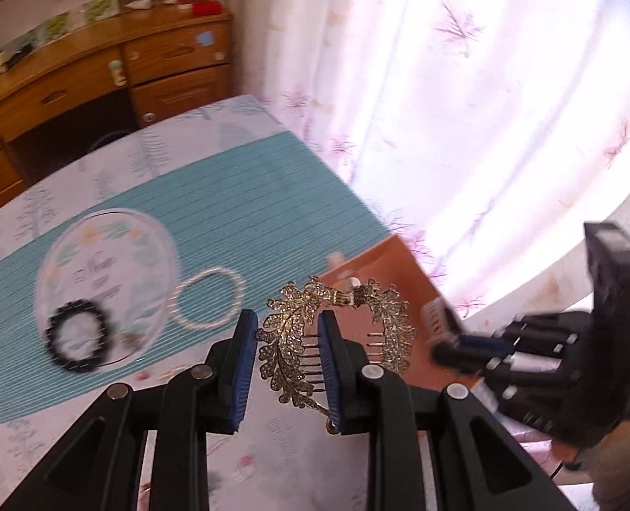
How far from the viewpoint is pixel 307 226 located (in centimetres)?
32.7

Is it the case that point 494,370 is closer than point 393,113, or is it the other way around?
point 494,370

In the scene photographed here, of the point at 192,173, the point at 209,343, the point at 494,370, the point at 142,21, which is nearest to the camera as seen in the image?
the point at 494,370

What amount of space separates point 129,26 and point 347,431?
3.582ft

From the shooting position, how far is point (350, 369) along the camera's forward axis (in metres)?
0.084

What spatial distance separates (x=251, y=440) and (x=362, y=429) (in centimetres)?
19.1

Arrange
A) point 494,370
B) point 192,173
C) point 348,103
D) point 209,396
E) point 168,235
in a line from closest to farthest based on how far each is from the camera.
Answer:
point 209,396
point 494,370
point 168,235
point 192,173
point 348,103

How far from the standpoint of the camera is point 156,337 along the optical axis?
23.6 centimetres

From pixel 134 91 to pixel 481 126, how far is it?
0.910m

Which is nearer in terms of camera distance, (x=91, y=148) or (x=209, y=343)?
(x=209, y=343)

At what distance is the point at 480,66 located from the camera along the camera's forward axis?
24.1 centimetres

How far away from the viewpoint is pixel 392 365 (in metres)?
0.124

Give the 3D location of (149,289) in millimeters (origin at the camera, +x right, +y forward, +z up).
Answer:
(-169, 257, -37)

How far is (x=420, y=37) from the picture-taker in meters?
0.256

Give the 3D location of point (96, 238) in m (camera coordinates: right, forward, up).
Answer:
(-0.262, 0.269, 0.017)

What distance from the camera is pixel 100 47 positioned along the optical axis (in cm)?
45.2

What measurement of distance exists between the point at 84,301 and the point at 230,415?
280 millimetres

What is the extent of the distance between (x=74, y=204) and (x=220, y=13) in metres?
0.728

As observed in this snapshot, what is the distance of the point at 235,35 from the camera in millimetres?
660

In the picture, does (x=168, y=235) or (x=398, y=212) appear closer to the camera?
(x=168, y=235)

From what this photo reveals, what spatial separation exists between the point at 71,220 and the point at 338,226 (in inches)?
13.93

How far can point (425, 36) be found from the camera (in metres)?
0.251

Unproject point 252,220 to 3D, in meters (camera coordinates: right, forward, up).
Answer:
(-0.072, 0.319, 0.040)
